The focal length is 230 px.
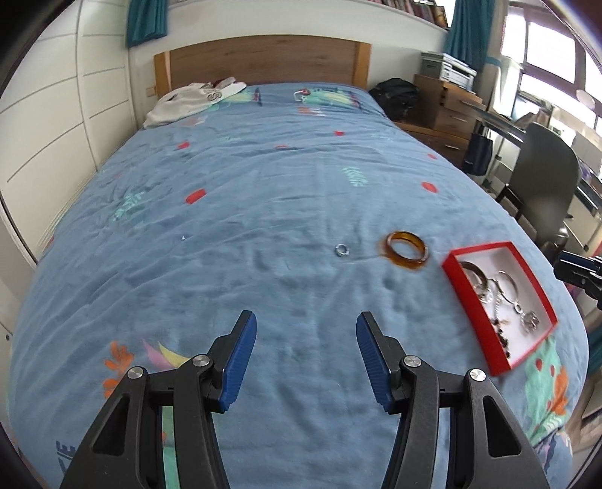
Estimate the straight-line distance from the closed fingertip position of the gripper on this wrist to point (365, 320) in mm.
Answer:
38

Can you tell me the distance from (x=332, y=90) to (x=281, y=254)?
126.7 cm

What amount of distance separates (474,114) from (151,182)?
2.093 m

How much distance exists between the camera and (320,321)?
264 millimetres

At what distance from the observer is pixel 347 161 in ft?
1.835

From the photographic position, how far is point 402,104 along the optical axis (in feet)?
4.200

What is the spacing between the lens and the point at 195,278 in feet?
0.943

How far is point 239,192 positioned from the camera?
16.84 inches

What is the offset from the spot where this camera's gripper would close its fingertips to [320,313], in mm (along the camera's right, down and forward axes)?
(18, 33, 141)

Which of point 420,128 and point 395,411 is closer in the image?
point 395,411

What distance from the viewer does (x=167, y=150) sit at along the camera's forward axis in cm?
60.9

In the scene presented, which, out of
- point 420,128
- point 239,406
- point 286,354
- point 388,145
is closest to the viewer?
point 239,406

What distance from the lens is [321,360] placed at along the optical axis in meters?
0.234

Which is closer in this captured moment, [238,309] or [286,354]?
[286,354]

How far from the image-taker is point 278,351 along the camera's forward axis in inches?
9.33

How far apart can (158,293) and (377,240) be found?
0.336 metres

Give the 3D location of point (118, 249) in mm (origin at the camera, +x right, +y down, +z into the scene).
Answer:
(-332, -12, 311)

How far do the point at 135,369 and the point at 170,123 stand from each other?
1.268m

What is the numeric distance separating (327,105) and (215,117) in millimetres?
589

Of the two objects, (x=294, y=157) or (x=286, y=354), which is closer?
(x=286, y=354)

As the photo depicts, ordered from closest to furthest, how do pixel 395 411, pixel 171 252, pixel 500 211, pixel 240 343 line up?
pixel 395 411 < pixel 240 343 < pixel 171 252 < pixel 500 211

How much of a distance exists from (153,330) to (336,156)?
567 millimetres

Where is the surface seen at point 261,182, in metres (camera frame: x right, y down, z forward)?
(-0.091, -0.153, 0.457)

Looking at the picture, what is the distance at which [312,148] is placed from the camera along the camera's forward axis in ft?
1.985

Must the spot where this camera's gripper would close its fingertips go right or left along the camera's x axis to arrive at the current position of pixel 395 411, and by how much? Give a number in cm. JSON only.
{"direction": "right", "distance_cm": 3.1}

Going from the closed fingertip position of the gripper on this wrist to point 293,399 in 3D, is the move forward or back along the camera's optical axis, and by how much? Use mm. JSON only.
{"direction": "forward", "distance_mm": 73}

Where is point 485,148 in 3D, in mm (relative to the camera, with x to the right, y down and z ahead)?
(1365, -824, 1220)
